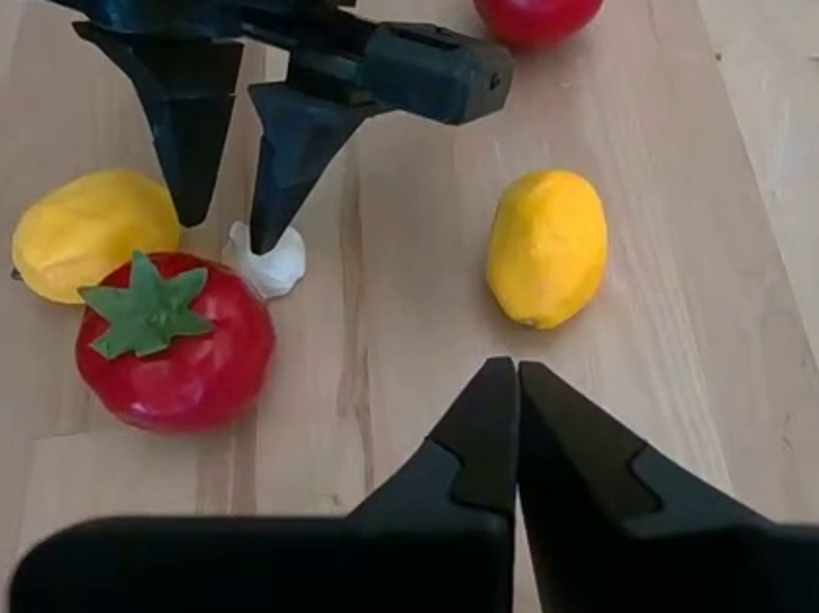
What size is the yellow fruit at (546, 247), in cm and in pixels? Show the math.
Actual size ≈ 6.1 cm
Opposite edges: (546, 172), (546, 327)
Size in the image = 327 − 172 = 155 px
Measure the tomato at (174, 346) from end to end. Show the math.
Actual size ≈ 6.3 cm
Opposite edges: (165, 430), (186, 253)
Size in the image = √((186 − 165)² + (430 − 253)²) = 178 px
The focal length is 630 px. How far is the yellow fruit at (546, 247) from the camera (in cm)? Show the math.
Depth = focal length × actual size ÷ size in the image = 630 × 6.1 ÷ 155 = 24.8 cm
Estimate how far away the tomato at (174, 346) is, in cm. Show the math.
Depth = focal length × actual size ÷ size in the image = 630 × 6.3 ÷ 178 = 22.3 cm
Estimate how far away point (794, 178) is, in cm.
29.6
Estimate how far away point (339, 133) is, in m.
0.233
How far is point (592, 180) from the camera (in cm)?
29.9
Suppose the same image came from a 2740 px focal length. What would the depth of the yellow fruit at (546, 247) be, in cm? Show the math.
Depth = focal length × actual size ÷ size in the image = 2740 × 6.1 ÷ 155 = 107.8 cm
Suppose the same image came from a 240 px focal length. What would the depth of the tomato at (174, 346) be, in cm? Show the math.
Depth = focal length × actual size ÷ size in the image = 240 × 6.3 ÷ 178 = 8.5 cm
